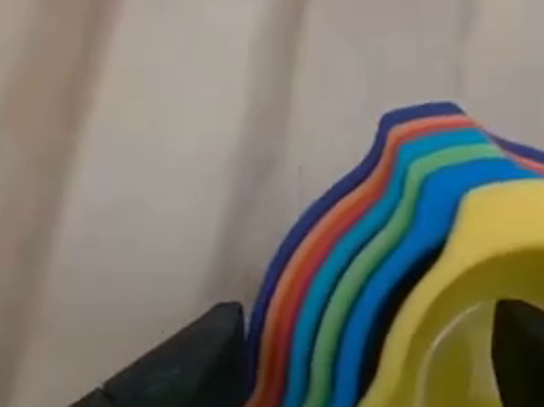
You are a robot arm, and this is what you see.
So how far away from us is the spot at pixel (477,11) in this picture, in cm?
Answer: 19.1
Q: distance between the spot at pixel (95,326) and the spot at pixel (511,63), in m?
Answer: 0.131
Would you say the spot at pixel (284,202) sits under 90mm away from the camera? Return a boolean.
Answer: False
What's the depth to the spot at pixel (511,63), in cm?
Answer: 18.8
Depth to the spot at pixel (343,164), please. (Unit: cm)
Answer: 17.6
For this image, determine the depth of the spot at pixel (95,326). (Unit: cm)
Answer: 16.1
